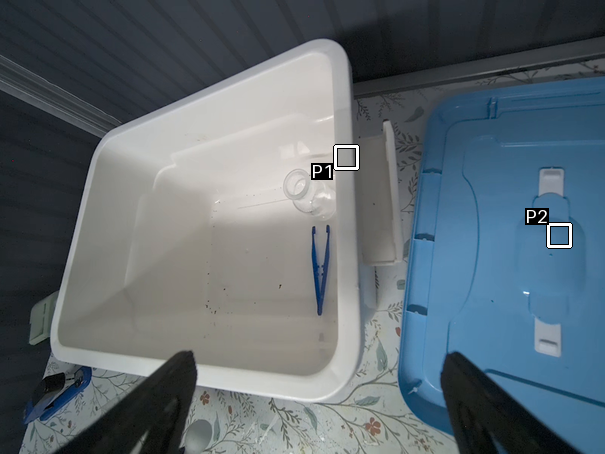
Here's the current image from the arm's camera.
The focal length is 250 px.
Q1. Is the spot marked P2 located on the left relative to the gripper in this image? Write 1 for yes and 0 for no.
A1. 0

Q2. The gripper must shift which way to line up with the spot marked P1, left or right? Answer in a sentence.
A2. With respect to the fingers, the spot marked P1 is located on the right.

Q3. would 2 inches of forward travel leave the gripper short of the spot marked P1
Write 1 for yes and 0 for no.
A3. 1

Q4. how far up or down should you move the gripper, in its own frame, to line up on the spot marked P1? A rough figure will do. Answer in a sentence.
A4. In the gripper frame, the vertical correction needed to align with the spot marked P1 is 2 inches up.

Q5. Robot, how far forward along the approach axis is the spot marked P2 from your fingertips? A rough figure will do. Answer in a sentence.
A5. The remaining forward travel before the fingers are even with the spot marked P2 is 6 inches.

